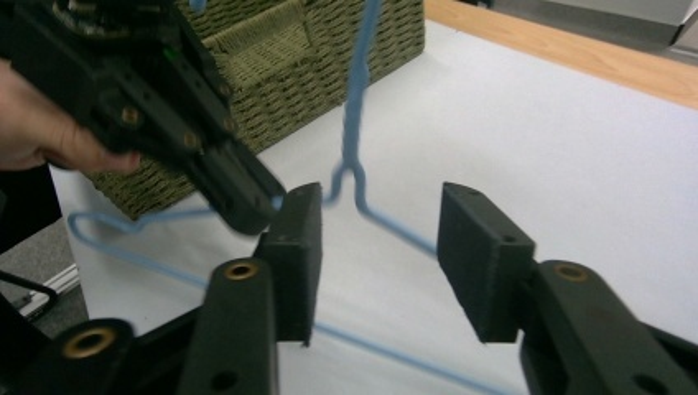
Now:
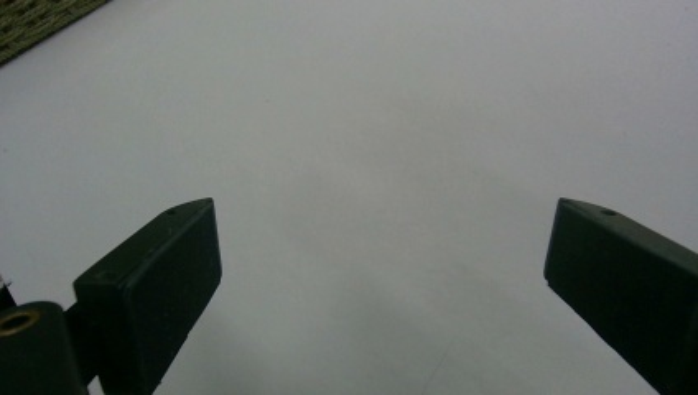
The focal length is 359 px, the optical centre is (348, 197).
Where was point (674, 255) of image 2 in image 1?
on the gripper
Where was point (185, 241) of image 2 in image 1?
on the gripper
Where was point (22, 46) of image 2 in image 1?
[169, 203]
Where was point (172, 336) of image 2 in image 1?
on the gripper
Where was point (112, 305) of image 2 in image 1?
on the gripper
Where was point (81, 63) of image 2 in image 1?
[217, 227]
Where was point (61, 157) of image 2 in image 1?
hidden
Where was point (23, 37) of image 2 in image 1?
[173, 195]
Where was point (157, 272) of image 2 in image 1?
on the gripper
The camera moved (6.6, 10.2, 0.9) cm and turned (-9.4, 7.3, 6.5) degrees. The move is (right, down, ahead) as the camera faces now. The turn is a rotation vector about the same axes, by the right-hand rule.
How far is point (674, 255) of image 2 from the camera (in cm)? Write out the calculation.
Same point in image 1: it moves with the camera, so can't triangulate
Estimated depth: about 6.5 cm
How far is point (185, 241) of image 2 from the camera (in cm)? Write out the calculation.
Same point in image 1: it moves with the camera, so can't triangulate
Estimated depth: about 7.5 cm
